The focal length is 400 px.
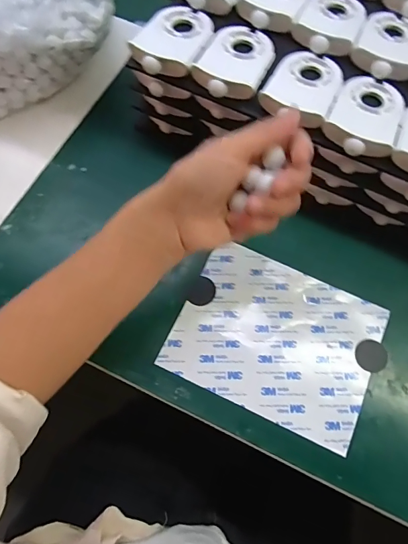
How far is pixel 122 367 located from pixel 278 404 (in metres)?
0.136

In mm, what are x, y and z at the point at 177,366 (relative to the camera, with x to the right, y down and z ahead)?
(-23, 82, 346)

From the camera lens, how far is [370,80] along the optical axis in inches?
14.11

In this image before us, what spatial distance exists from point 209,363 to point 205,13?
0.333 meters

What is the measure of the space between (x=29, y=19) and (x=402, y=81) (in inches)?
13.15

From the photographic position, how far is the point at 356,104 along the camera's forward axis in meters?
0.347

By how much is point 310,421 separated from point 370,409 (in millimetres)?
54

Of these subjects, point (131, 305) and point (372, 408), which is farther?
point (372, 408)

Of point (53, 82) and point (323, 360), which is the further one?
point (53, 82)

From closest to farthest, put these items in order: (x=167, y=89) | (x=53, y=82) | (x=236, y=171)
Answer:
(x=236, y=171) → (x=167, y=89) → (x=53, y=82)

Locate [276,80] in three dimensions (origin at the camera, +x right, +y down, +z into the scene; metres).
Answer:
(0.064, -0.169, 0.353)

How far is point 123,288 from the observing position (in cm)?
30.0

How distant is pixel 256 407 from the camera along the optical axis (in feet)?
1.100

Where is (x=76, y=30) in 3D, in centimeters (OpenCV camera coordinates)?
(-12.4, -23.6, 39.2)

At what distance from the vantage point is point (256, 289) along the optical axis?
1.237 feet

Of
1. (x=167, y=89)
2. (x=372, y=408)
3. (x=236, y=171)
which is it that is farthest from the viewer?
(x=167, y=89)

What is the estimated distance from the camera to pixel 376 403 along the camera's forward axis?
0.342 m

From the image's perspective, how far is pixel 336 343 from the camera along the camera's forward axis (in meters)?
0.359

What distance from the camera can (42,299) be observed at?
0.296 meters

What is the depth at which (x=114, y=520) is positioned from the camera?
39.4 cm

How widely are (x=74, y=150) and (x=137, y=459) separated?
0.356m

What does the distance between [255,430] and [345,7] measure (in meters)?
0.408
